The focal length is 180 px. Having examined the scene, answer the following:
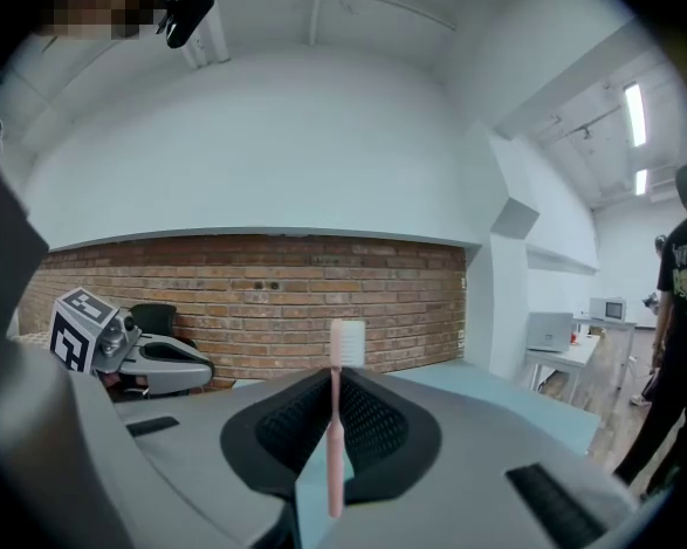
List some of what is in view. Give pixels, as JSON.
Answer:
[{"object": "toothbrush", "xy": [337, 437]}]

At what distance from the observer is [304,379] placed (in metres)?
0.09

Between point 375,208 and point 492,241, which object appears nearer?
point 375,208

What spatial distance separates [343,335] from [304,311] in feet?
2.25

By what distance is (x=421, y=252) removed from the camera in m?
0.89

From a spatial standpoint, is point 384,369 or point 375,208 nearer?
point 375,208

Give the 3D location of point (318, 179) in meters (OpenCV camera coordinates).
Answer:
(-0.099, -0.385, 0.663)

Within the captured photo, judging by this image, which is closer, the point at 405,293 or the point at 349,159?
the point at 349,159

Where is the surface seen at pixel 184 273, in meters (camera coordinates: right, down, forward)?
(-0.740, -0.007, 0.653)

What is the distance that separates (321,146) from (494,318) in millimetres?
1178

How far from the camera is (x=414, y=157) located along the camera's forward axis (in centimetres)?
76.7

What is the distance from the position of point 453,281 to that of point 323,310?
0.74 meters

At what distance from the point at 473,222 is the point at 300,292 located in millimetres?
969

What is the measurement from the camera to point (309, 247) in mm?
778

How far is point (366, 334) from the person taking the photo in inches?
31.45

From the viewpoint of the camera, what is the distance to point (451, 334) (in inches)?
34.81

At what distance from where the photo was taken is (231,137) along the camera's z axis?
59.7 centimetres

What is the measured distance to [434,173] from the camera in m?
0.79
